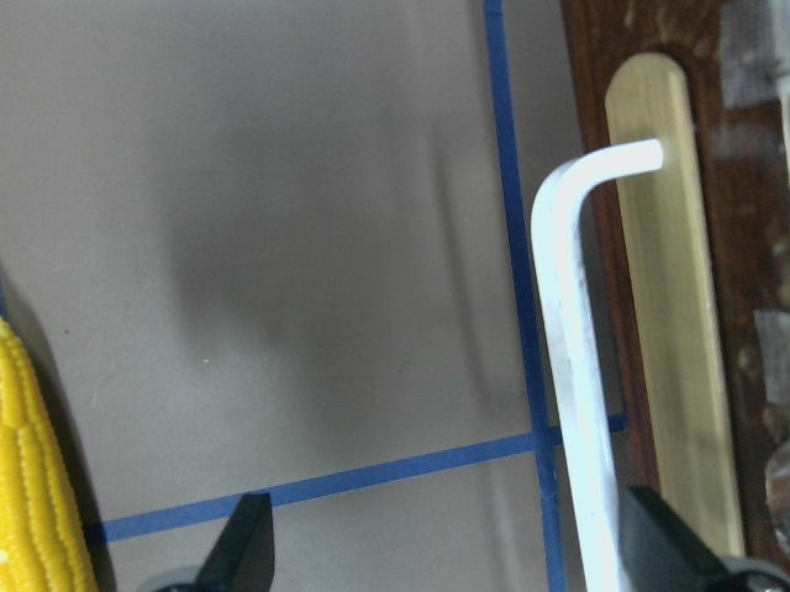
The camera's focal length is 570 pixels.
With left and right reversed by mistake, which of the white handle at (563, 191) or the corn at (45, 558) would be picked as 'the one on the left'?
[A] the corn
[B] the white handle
B

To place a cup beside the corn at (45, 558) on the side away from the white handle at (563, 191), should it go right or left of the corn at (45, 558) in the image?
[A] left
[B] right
A

